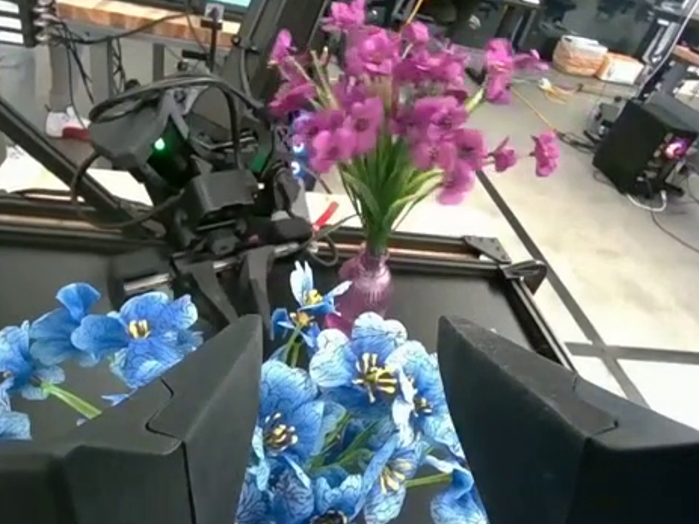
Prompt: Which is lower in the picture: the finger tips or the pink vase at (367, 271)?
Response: the finger tips

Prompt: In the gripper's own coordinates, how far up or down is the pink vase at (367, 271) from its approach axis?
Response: 0.135 m down

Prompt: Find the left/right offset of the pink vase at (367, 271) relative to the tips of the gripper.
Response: 0.041 m to the right

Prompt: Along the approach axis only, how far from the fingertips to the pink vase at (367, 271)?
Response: 0.368 m

